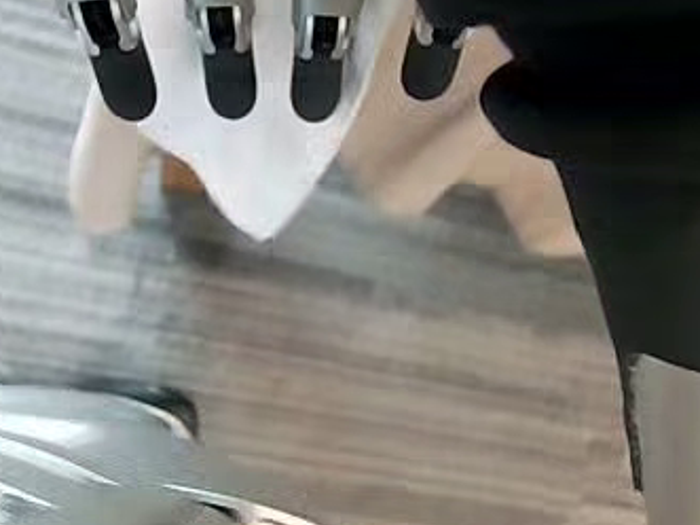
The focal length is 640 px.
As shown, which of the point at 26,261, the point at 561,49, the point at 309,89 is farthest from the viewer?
the point at 26,261

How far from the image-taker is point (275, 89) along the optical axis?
18.2 cm

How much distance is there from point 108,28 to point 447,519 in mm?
615

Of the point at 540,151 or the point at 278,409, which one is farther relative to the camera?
the point at 278,409

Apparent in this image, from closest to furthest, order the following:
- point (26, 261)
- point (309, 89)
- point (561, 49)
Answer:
point (561, 49)
point (309, 89)
point (26, 261)

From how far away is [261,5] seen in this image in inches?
6.55

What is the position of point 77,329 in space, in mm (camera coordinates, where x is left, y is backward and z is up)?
(236, -537, -57)

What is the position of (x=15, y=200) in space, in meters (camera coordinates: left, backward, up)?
(0.285, -0.522, 0.053)

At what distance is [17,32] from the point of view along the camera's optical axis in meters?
0.524

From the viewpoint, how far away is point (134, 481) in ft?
0.778

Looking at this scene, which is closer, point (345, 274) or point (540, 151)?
point (540, 151)

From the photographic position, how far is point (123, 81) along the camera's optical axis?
149mm

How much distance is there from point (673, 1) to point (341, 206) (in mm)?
563

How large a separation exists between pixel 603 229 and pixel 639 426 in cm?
3.2

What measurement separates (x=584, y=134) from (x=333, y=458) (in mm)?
584

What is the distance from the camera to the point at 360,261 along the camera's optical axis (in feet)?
2.045

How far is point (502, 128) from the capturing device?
7.4 centimetres

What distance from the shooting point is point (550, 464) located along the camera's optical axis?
67.6cm

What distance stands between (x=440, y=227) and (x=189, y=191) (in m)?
0.251

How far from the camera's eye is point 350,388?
618 millimetres

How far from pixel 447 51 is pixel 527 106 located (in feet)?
0.308

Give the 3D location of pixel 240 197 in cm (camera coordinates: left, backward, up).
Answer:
(3.6, -20.6, 2.1)
